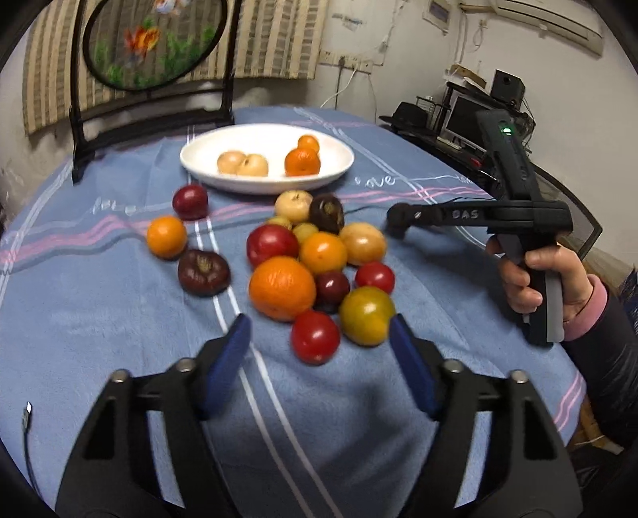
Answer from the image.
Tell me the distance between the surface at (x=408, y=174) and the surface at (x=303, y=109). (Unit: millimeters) 422
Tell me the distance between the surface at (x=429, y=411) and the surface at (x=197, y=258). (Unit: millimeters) 176
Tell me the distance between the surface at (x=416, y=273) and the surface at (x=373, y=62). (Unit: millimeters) 1401
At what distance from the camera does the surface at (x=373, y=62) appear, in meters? 1.057
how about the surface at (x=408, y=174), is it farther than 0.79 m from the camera nope
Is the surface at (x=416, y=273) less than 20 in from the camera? yep
